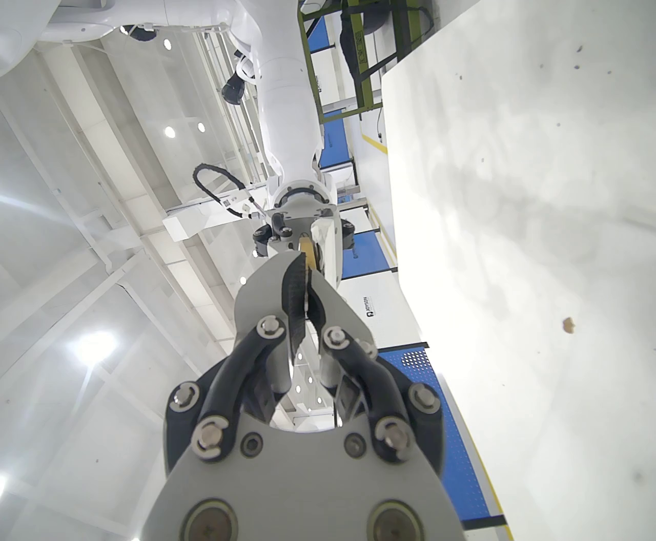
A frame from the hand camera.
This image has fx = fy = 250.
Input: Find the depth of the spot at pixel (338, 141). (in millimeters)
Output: About 5894 mm
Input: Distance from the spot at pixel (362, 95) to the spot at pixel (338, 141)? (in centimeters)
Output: About 491.8 cm
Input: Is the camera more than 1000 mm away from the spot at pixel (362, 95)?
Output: Yes
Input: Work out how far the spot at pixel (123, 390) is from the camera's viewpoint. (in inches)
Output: About 104.4 in
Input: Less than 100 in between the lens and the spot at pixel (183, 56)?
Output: No
